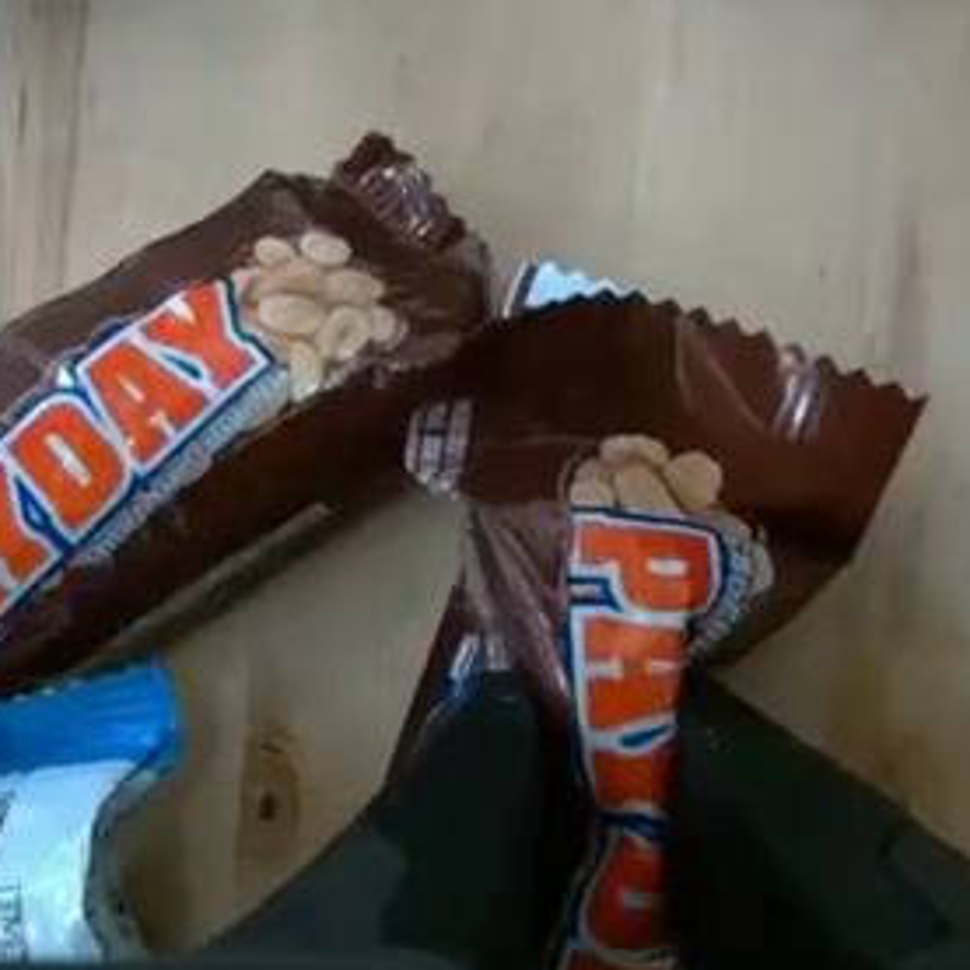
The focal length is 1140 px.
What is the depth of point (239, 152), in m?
0.14
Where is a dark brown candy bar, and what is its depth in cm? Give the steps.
Pixel: (159, 432)
Opposite edges: (54, 303), (240, 583)
Apparent size = √((240 - 54)² + (583 - 303)²) = 336 px
Real size ≈ 3.5 cm
Distance = focal length · real size / apparent size = 1140 · 3.5 / 336 = 11.9 cm
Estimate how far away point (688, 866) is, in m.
0.09
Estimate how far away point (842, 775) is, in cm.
8.2
